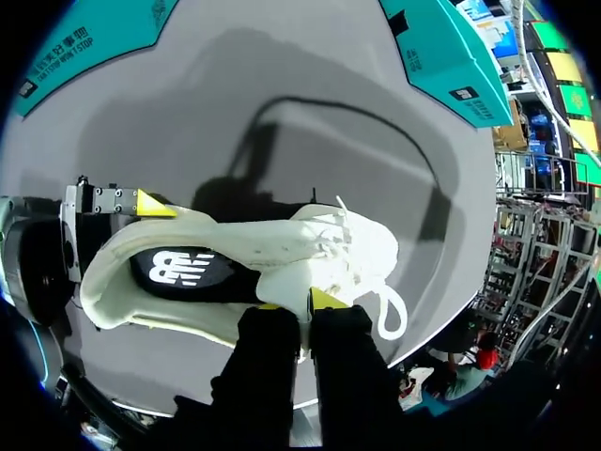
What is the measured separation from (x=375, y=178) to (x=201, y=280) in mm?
234

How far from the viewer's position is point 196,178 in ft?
0.568

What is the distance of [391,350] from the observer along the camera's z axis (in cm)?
33.8

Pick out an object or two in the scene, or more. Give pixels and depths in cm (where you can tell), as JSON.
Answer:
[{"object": "shoe", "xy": [234, 254]}, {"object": "black insole", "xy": [189, 272], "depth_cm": 14.3}]

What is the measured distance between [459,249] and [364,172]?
373 mm

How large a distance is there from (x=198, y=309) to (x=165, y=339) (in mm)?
128

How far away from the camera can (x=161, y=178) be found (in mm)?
159

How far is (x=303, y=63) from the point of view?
0.639 ft

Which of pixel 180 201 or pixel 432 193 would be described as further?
pixel 432 193

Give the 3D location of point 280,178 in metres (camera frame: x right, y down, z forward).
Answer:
(-0.026, -0.040, 0.205)

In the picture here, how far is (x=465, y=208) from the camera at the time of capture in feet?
1.227

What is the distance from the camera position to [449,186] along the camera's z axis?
330mm

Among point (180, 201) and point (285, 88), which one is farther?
point (285, 88)

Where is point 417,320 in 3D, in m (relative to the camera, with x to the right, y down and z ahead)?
(0.257, 0.239, 0.355)

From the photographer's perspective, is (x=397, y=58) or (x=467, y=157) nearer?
(x=397, y=58)

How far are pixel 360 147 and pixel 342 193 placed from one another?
0.064 m

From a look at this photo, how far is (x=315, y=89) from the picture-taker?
0.205 meters

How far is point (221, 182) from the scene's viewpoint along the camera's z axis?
18.3cm
